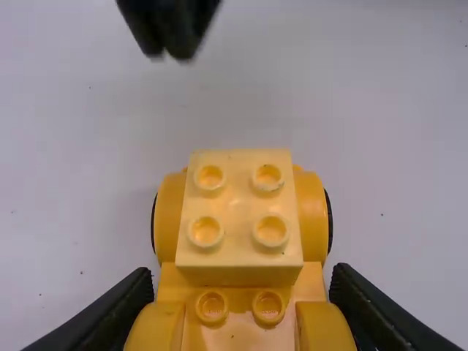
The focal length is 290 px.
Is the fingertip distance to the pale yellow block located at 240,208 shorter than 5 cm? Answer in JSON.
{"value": true}
